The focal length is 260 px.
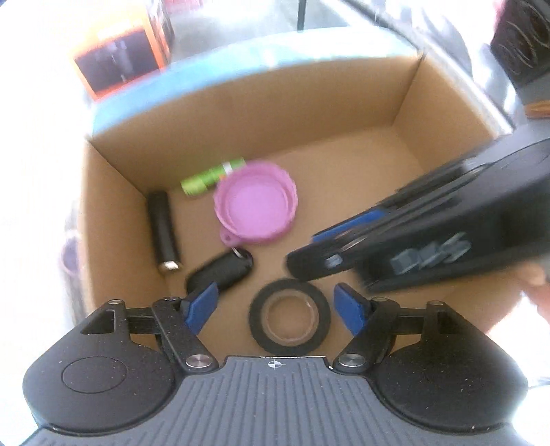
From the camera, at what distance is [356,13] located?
0.606 m

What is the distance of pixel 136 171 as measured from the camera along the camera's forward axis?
18.3 cm

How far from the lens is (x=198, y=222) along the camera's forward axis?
0.219 meters

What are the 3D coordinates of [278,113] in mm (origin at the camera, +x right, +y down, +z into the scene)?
(2, -89, 190)

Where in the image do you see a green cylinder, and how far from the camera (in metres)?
(211, 176), 0.221 metres

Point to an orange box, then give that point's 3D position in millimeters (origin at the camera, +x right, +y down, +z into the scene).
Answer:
[116,58], at (-668, -705, 752)

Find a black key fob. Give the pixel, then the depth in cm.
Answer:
(220, 270), 19.3 cm

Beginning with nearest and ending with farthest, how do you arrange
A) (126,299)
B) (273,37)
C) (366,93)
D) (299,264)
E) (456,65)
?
(299,264), (126,299), (366,93), (456,65), (273,37)

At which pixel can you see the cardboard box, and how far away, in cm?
(240, 102), 16.7 cm

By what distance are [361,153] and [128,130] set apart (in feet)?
0.697

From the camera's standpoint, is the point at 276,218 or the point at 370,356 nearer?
the point at 370,356

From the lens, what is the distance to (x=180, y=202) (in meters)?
0.225

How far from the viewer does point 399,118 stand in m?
0.239

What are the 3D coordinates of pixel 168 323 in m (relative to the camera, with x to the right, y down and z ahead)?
(-0.037, 0.033, 0.079)

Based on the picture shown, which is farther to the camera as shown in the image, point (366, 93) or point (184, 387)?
point (366, 93)

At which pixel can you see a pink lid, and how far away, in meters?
[255, 207], 0.211 meters

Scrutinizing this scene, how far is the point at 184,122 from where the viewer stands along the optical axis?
0.164 m

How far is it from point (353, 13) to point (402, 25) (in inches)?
12.33

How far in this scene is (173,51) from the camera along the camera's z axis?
103.1 centimetres

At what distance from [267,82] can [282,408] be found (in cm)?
17.9

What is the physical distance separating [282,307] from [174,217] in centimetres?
12.3

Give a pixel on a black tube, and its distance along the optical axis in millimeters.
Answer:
(164, 231), 204 millimeters

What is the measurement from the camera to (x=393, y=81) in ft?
0.616
